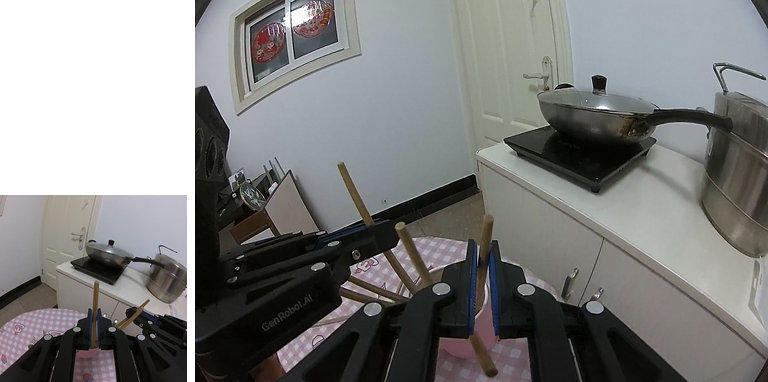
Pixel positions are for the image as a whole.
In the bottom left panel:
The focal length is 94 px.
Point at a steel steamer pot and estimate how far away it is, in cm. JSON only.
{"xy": [168, 280], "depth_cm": 38.1}
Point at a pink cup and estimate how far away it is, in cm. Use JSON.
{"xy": [87, 353], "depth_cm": 18.3}
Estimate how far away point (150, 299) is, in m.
0.434
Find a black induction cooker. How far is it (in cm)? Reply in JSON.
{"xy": [98, 269], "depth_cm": 49.4}
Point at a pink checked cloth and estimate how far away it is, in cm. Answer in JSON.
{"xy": [32, 324], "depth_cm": 27.0}
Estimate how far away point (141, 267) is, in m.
0.750
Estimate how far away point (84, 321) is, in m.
0.093
